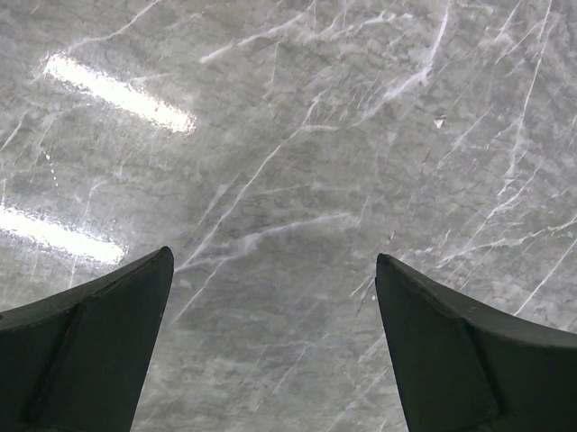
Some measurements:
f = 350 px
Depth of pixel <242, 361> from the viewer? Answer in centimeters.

27.9 centimeters.

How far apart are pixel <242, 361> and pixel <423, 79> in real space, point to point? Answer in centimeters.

Around 27.0 centimeters, point to point.

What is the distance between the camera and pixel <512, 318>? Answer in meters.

It's roughly 0.083 meters from the lens.

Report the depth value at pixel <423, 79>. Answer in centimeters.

I'd estimate 28.6 centimeters.

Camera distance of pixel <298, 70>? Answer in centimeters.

Its depth is about 25.6 centimeters.

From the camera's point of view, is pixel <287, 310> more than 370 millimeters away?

nope

